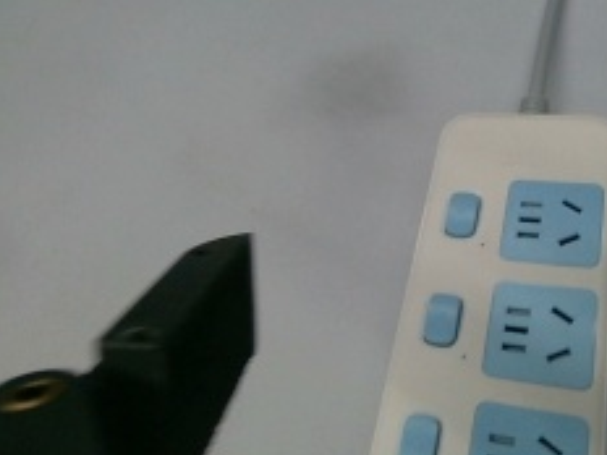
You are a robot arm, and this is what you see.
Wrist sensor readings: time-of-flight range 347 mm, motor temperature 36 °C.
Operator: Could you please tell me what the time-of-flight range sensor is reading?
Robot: 347 mm
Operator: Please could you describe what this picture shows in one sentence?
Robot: A white power strip with light-blue sockets and switches lies on a plain light grey surface, with a dark gripper part at the lower left.
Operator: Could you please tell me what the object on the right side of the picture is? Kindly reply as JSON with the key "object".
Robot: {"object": "power strip"}
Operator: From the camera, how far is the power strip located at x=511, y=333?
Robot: 18 centimetres
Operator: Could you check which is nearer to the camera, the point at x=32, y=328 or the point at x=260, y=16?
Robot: the point at x=32, y=328
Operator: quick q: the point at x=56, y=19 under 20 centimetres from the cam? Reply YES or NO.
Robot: NO
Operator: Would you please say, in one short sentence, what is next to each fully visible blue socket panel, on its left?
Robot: A small blue switch is next to each socket panel, on its left.
